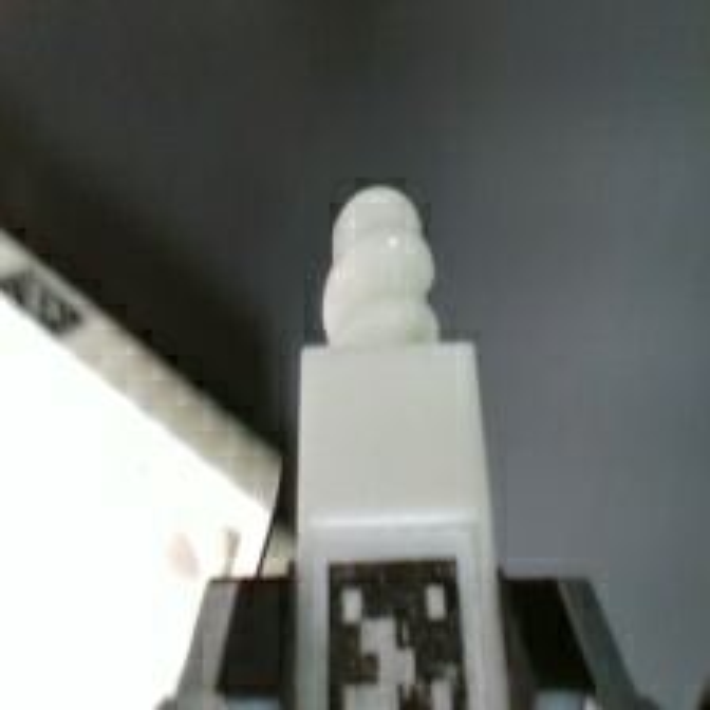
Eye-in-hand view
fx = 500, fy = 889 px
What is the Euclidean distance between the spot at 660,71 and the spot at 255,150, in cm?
Roughly 14.1 cm in a straight line.

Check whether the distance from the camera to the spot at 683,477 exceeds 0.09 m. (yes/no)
Yes

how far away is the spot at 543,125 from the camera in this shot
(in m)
I'd say 0.174 m.

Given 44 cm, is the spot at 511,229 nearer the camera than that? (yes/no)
Yes

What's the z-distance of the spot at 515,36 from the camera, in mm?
About 170 mm from the camera.

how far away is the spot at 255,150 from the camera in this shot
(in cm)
17.0 cm or so.

